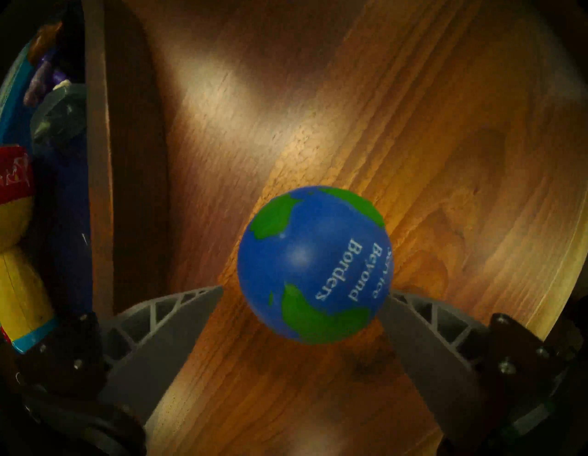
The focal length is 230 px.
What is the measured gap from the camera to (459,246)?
0.406ft

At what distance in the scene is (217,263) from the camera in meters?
0.134

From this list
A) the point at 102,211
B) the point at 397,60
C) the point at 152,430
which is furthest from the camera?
the point at 152,430

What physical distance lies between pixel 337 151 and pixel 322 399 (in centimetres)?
16.5

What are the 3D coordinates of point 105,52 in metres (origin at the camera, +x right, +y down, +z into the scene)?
(-0.085, -0.079, 0.073)

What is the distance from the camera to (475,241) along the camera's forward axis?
0.402ft

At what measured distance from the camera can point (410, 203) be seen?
0.400ft

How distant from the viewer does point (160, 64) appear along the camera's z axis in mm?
117

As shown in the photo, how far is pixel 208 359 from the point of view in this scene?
14.5 cm

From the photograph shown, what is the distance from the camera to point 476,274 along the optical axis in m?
0.125

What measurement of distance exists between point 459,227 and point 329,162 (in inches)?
3.38

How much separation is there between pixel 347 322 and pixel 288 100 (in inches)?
4.45

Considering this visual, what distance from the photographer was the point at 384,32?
10.8cm

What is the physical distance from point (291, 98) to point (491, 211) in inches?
5.36

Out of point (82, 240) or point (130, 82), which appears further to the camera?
point (82, 240)

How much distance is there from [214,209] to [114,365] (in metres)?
0.093

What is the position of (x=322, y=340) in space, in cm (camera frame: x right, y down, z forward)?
(1.0, 3.8, 7.5)

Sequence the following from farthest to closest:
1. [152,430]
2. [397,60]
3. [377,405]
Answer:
[152,430]
[377,405]
[397,60]

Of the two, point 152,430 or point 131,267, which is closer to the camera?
point 131,267

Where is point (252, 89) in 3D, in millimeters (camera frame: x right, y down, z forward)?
(-23, -78, 117)

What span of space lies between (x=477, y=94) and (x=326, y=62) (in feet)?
0.305

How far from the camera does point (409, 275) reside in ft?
0.420

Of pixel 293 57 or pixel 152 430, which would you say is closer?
pixel 293 57
